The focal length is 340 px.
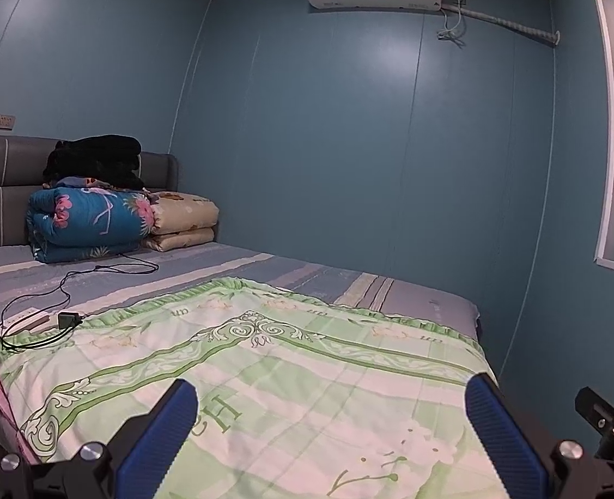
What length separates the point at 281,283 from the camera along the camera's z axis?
150.1 cm

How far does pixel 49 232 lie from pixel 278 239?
140.6 centimetres

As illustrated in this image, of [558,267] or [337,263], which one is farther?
[337,263]

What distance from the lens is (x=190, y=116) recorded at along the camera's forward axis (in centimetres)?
244.6

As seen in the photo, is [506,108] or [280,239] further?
[280,239]

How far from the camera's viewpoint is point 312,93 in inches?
80.01

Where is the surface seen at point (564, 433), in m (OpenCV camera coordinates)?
(0.801, 0.552, 0.690)

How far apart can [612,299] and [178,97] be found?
3.017 m

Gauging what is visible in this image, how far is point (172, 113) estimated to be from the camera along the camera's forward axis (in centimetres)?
246.7

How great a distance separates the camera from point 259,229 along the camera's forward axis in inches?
88.30

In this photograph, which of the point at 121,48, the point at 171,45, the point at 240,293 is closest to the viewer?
the point at 240,293

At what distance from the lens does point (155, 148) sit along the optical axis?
2410 millimetres

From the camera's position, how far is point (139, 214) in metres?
1.573

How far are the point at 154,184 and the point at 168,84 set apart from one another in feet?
2.781

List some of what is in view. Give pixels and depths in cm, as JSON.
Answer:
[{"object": "green quilt", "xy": [277, 396], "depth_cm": 55.7}]

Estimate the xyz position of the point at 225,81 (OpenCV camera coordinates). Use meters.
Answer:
(-0.633, -1.295, 2.295)

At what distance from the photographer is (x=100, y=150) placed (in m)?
1.422

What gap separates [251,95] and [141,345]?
2.033 metres
